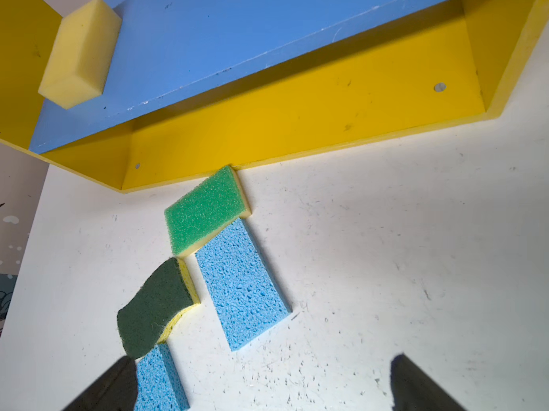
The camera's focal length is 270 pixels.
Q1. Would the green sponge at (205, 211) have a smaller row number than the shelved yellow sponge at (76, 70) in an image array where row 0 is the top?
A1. no

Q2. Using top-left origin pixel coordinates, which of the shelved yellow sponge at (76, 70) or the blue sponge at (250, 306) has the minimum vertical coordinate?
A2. the shelved yellow sponge

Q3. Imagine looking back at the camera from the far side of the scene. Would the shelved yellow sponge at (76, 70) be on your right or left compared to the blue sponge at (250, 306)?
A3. right

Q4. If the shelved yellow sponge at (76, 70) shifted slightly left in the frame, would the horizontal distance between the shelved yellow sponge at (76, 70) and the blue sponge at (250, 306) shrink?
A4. no

